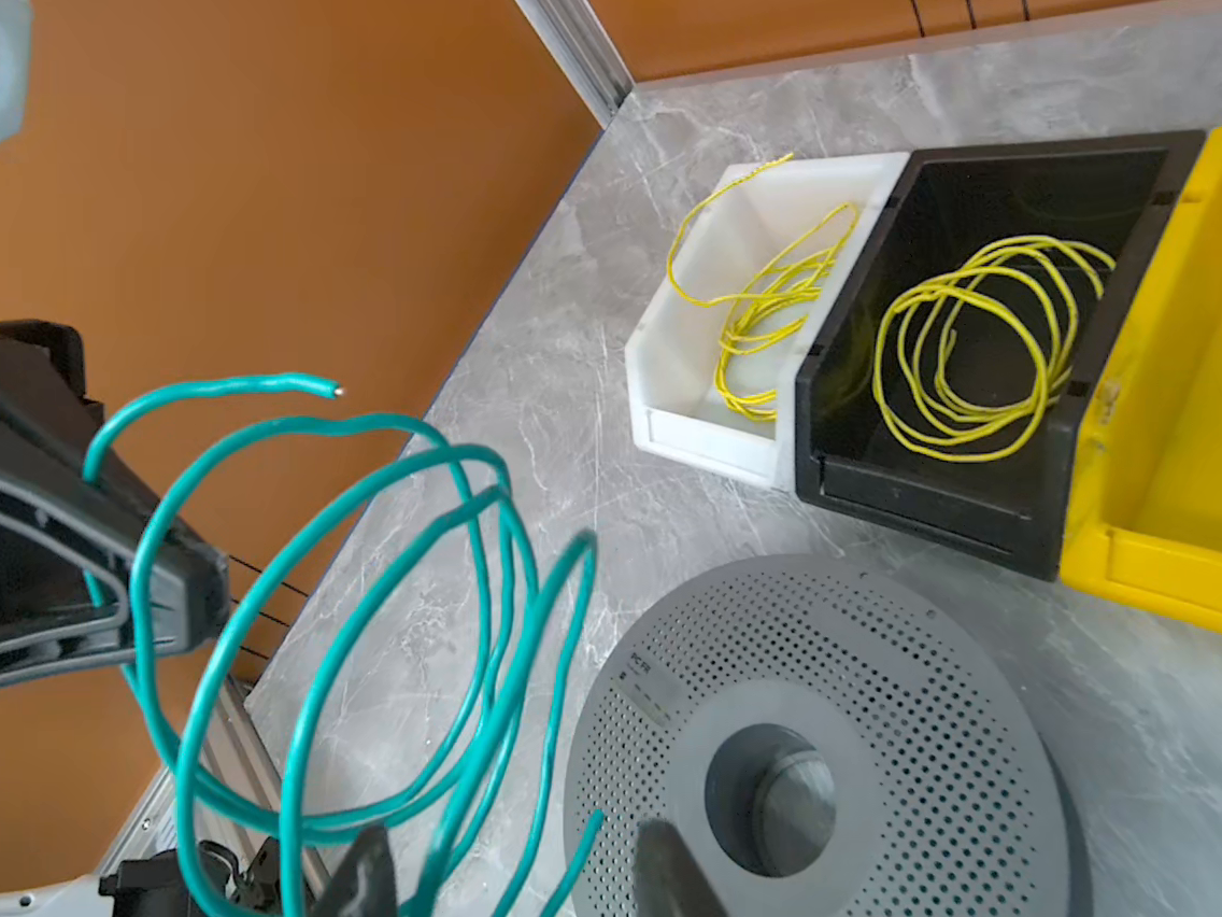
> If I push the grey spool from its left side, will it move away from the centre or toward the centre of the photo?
away from the centre
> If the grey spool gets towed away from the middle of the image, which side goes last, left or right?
left
